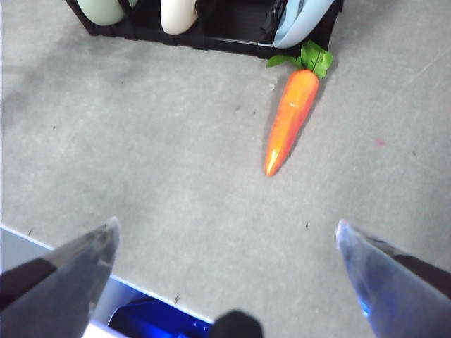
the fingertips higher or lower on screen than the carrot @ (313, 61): lower
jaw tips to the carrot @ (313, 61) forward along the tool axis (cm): 31.0
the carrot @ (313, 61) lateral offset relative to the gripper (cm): right 10.6
